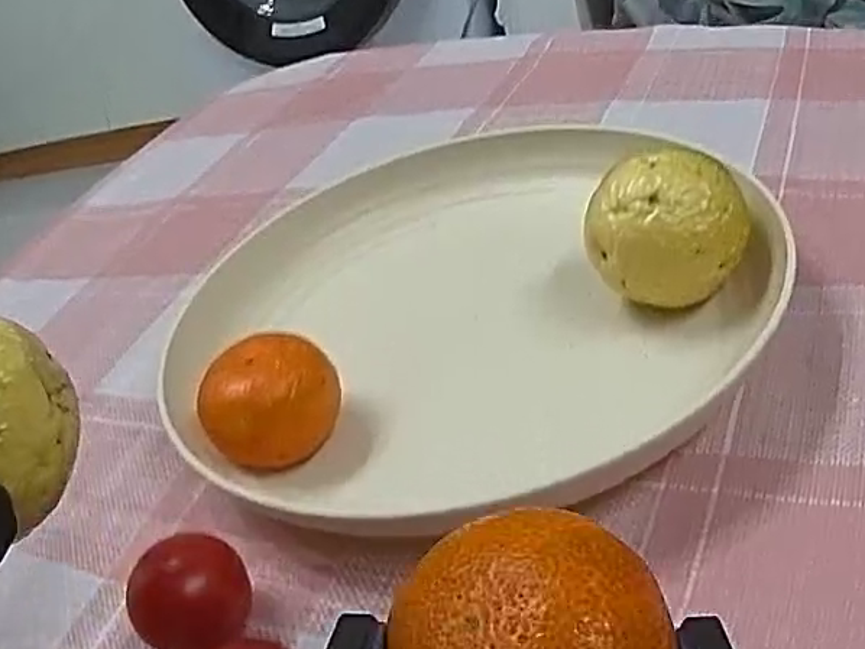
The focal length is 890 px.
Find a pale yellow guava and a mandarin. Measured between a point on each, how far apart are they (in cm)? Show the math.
Pale yellow guava: pixel (669, 230), depth ≈ 23.6 cm
Mandarin: pixel (266, 399), depth ≈ 23.0 cm
Gap in the image plane ≈ 11.8 cm
Depth gap = 23.6 - 23.0 = 0.6 cm
Total distance = √(gap in the image plane² + depth gap²) = √(11.8² + 0.6²) = 11.8 cm
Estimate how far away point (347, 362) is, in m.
0.282
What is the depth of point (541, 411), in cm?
24.7
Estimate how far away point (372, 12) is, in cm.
123.7
